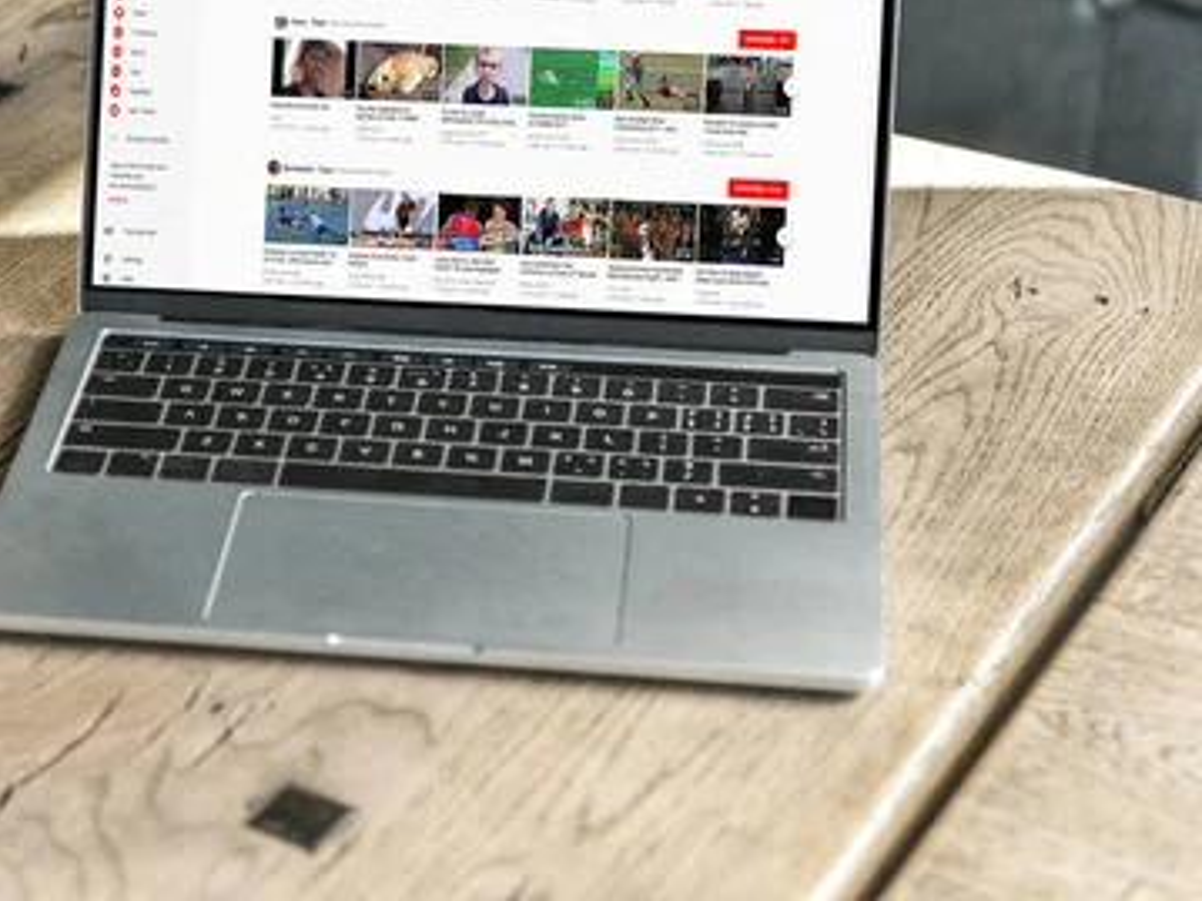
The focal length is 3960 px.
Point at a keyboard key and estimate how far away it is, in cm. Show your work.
Pixel: (410, 480)
Edges: (282, 473), (544, 490)
Apparent size = sqrt((544 - 282)^2 + (490 - 473)^2) = 263 px
Physical size: about 8.9 cm
Distance from the camera = focal length * physical size / apparent size = 3960 * 8.9 / 263 = 134.0 cm
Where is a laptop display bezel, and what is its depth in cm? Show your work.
Pixel: (503, 316)
Edges: (88, 128), (892, 128)
Apparent size = 892 - 88 = 804 px
Physical size: about 28.9 cm
Distance from the camera = focal length * physical size / apparent size = 3960 * 28.9 / 804 = 142.3 cm
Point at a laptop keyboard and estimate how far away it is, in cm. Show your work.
Pixel: (463, 430)
Edges: (75, 410), (838, 450)
Apparent size = sqrt((838 - 75)^2 + (450 - 410)^2) = 764 px
Physical size: about 26.6 cm
Distance from the camera = focal length * physical size / apparent size = 3960 * 26.6 / 764 = 137.9 cm
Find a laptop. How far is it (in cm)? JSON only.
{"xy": [473, 239], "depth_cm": 142.7}
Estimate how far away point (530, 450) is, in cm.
136.2
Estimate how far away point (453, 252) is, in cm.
142.7
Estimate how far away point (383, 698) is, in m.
1.25
